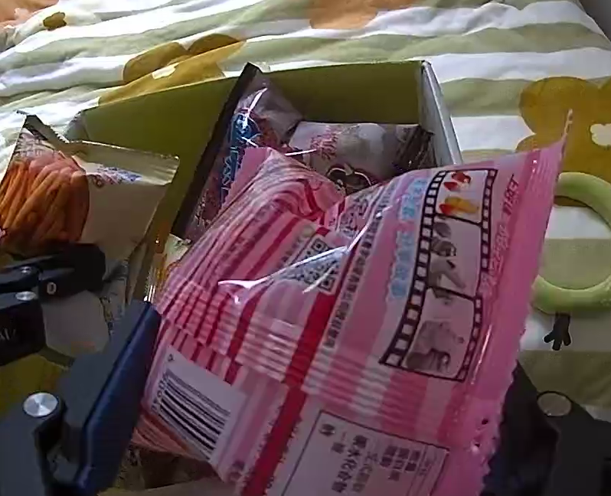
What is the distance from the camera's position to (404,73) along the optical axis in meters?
0.262

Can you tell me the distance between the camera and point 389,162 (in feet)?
0.777

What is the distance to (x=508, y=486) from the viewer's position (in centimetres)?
7.4

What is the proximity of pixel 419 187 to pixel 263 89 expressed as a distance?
19.4 centimetres

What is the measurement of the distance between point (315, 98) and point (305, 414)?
9.04 inches

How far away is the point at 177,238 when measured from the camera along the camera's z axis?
11.71 inches

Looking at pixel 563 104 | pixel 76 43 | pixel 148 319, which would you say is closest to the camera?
pixel 148 319

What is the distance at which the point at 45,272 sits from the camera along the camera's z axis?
0.517ft

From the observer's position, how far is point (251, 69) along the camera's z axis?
0.887ft

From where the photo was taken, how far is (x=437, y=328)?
8.3 cm

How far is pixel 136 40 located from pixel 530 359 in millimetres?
901

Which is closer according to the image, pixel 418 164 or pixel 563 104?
pixel 418 164

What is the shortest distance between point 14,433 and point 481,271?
9.3cm

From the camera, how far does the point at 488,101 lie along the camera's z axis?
0.636m

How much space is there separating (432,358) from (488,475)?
2.7 centimetres

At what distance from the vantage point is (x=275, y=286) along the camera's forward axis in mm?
94

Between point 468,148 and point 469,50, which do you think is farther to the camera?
point 469,50

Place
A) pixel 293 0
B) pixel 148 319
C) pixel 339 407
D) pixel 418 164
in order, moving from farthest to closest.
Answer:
1. pixel 293 0
2. pixel 418 164
3. pixel 148 319
4. pixel 339 407

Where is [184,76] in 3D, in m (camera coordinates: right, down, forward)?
(-0.213, -0.298, 0.763)

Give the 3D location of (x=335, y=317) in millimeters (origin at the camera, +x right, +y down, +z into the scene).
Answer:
(6, 13, 87)

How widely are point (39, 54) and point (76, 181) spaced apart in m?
0.976

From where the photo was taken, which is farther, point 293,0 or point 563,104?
point 293,0

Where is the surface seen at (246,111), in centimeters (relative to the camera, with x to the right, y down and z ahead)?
(-3.4, -7.9, 26.2)
